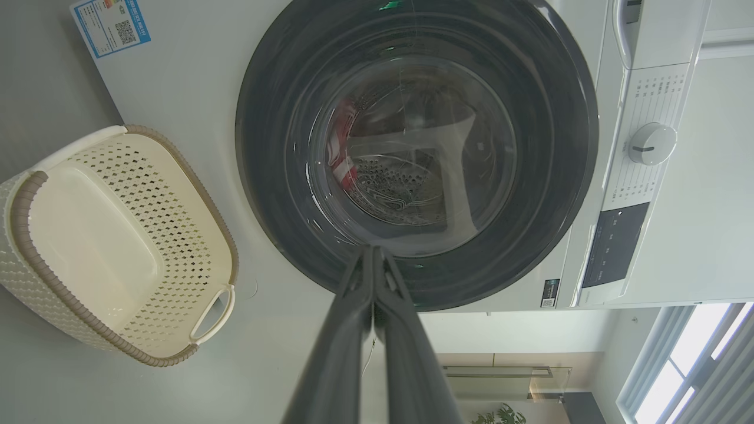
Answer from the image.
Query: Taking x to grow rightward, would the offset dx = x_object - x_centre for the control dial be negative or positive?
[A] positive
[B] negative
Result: A
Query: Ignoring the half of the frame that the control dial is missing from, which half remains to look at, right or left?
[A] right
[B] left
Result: A
